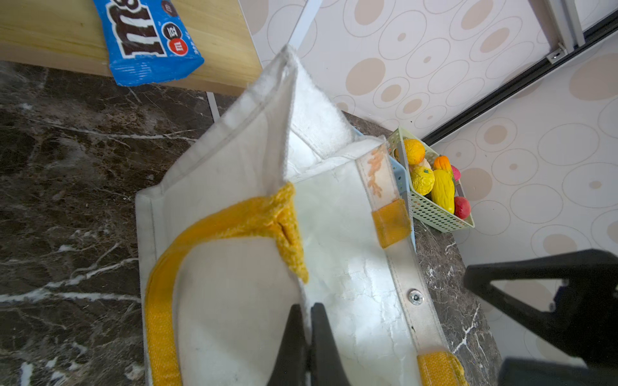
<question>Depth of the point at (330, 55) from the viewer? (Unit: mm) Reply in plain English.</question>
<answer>502 millimetres, roughly.</answer>
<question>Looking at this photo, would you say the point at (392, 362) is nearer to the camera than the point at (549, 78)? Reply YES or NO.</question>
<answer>YES.</answer>
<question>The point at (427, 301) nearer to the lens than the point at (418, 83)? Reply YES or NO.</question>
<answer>YES.</answer>
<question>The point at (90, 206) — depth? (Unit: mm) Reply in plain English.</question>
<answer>I'd estimate 242 millimetres.</answer>
